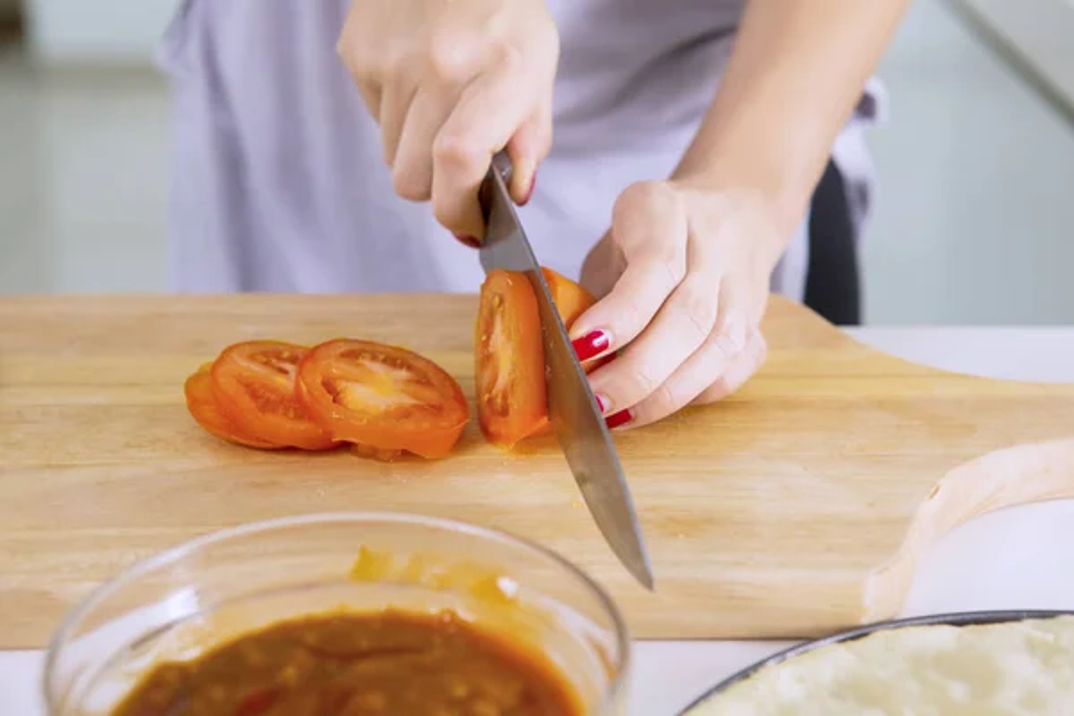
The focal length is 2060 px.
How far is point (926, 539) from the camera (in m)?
0.751
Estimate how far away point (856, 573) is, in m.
0.707
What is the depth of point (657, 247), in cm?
81.5
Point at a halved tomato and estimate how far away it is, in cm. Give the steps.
Position in the image: (519, 353)
Opposite edges: (502, 444), (541, 269)
Apparent size = sqrt((541 - 502)^2 + (444 - 269)^2) = 179 px
Actual size ≈ 6.8 cm
Depth = focal length * actual size / apparent size = 2060 * 6.8 / 179 = 78.3 cm
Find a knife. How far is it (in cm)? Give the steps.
Position in the image: (566, 385)
Opposite edges: (487, 174), (645, 586)
Apparent size = sqrt((645 - 487)^2 + (586 - 174)^2) = 441 px
Actual size ≈ 15.6 cm
Depth = focal length * actual size / apparent size = 2060 * 15.6 / 441 = 72.9 cm
